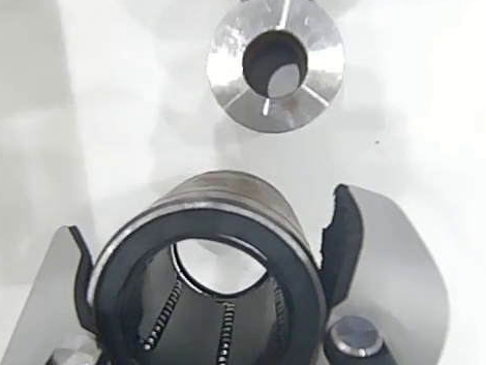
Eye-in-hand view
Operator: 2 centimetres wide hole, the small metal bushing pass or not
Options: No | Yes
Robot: No
